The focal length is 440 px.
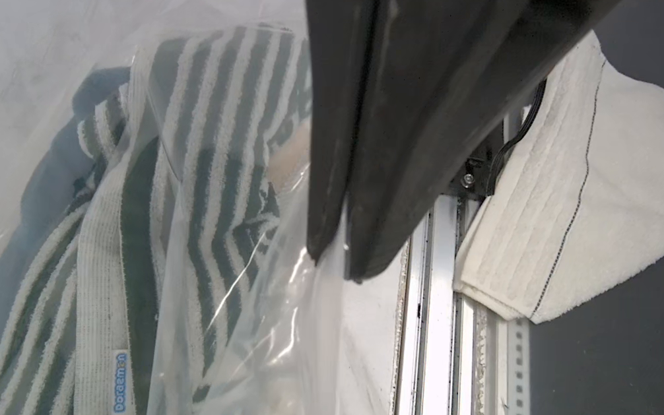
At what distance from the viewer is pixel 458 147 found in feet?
0.28

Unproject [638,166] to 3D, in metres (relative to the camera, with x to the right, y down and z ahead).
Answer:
(0.296, -0.033, 0.465)

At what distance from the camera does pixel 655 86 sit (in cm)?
51.7

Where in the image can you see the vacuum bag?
[249,369]

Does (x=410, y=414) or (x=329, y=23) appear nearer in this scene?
(x=329, y=23)

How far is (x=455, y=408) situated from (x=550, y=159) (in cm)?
24.2

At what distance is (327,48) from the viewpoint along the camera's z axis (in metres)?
0.08

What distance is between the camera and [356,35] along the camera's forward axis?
76mm

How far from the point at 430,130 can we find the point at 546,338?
1.187 ft

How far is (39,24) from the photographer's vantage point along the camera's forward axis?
44.3 centimetres

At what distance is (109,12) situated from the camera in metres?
0.46

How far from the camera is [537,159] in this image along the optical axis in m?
0.44

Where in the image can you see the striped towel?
[51, 286]

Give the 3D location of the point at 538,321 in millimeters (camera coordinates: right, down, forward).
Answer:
(174, 93, 381)

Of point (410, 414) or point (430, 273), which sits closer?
point (410, 414)

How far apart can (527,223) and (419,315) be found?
132 mm

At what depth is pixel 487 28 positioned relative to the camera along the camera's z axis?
6.8 centimetres

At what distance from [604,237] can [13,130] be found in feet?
1.77

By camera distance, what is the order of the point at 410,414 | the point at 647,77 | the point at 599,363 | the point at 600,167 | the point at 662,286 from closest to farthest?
the point at 410,414, the point at 599,363, the point at 662,286, the point at 600,167, the point at 647,77
